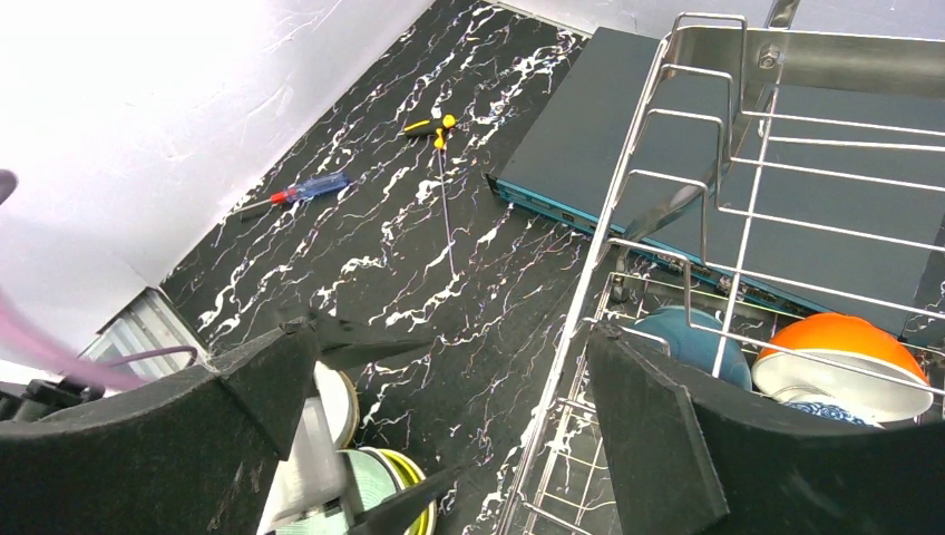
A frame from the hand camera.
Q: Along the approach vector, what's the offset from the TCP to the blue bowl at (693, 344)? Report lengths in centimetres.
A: 11.4 centimetres ahead.
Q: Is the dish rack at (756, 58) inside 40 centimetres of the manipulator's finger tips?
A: yes
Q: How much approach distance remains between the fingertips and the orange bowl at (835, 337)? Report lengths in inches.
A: Estimated 4.5 inches.
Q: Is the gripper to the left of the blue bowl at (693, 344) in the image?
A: yes
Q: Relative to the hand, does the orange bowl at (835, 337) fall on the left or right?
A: Right, that's it.
